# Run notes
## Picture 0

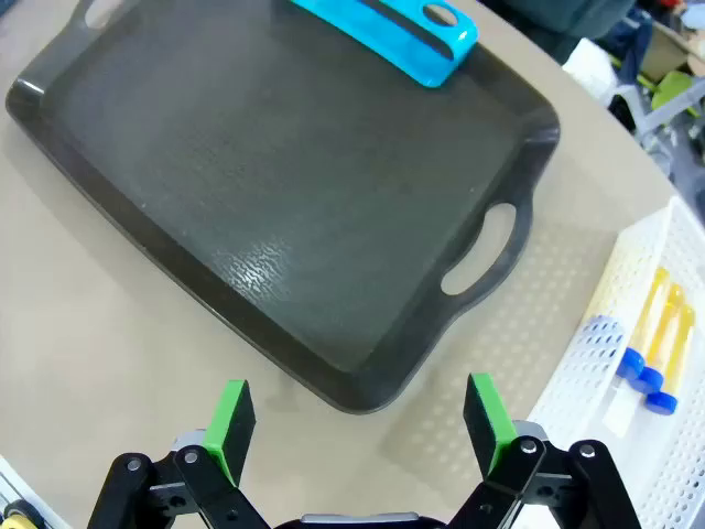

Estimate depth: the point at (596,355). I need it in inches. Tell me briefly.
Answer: 9.4 inches, roughly.
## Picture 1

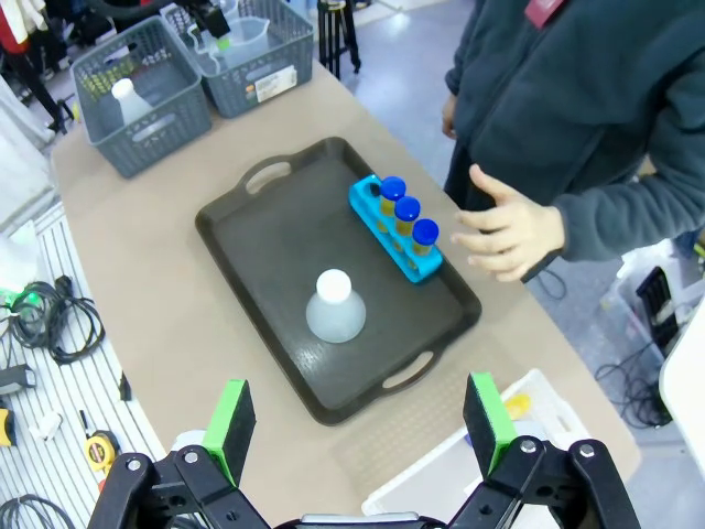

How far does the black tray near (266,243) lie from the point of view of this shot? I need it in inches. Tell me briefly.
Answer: 24.1 inches, roughly.
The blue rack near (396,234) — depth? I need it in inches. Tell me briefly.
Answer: Approximately 22.0 inches.
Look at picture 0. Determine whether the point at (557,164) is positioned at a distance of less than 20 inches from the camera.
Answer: Yes
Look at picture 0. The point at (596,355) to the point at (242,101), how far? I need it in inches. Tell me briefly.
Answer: 12.2 inches
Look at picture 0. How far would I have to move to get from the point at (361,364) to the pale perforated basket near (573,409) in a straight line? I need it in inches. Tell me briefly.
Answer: That's roughly 5.8 inches.
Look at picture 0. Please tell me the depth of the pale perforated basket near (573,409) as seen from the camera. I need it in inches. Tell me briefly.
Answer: Around 8.9 inches.
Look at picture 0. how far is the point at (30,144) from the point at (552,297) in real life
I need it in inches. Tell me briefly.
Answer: The distance is about 17.5 inches.
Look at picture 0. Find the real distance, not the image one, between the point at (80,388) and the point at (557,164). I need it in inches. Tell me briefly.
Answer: roughly 16.4 inches
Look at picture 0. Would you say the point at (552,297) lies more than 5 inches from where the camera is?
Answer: Yes
